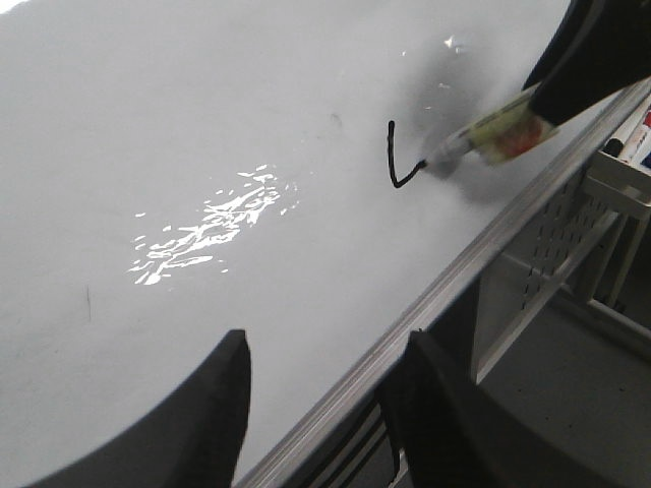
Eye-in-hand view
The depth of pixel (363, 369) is 30.7 cm.
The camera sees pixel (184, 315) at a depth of 26.1 cm.
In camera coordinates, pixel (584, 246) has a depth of 82.1 cm.
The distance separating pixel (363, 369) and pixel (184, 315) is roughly 11.4 cm.
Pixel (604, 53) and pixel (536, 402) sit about 101.2 cm from each other.
